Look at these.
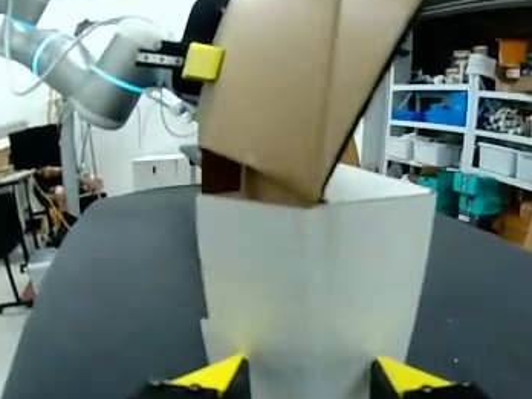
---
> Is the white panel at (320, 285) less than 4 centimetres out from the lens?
No.
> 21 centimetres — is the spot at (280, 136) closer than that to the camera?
Yes.
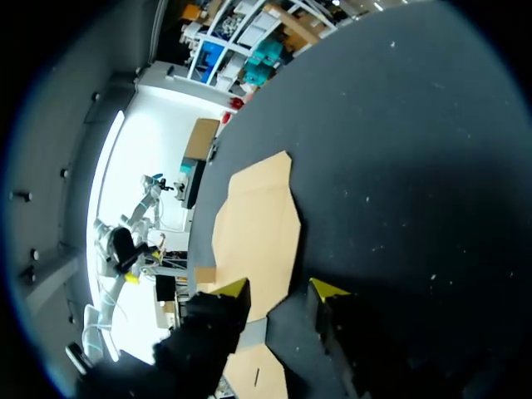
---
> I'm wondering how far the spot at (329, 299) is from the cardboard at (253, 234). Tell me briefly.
Around 15.4 centimetres.
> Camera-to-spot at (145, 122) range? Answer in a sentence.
It's roughly 223.0 centimetres from the lens.
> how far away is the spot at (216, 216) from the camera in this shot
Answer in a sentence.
It's roughly 36.4 centimetres from the lens.
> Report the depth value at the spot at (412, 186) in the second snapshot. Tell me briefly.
Around 7.8 centimetres.
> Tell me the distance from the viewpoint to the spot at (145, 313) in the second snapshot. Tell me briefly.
Around 225.9 centimetres.
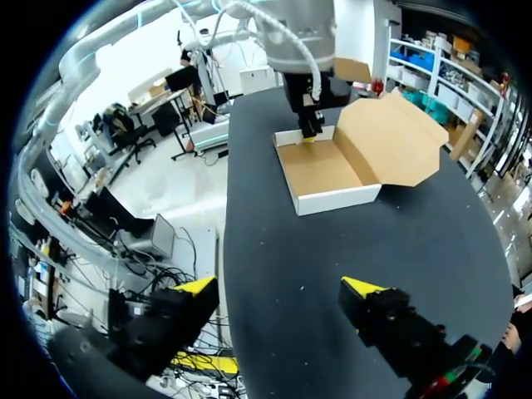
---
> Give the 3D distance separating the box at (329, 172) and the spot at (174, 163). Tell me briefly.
Roughly 199.9 centimetres in a straight line.
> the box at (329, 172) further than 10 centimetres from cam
Yes.
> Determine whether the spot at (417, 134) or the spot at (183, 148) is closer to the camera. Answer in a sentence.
The spot at (417, 134) is closest.
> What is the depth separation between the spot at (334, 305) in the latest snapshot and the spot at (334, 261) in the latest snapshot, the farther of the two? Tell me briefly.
3.4 centimetres more distance.
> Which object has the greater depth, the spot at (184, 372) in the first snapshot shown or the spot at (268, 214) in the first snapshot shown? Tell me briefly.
Farther: the spot at (184, 372) in the first snapshot shown
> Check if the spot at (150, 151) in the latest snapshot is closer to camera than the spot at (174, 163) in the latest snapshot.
No.
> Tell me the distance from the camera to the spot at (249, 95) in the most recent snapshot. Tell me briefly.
About 66.3 centimetres from the camera.
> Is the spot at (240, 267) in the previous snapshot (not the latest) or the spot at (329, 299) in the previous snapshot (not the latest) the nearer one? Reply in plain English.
Going with the spot at (329, 299) in the previous snapshot (not the latest).
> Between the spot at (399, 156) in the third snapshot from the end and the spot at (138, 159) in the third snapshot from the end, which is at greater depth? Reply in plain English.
The spot at (399, 156) in the third snapshot from the end, I'd say.
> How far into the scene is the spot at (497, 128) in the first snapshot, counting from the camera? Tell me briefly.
213.3 centimetres, roughly.
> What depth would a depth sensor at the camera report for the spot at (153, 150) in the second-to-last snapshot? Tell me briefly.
About 243.2 centimetres from the camera.
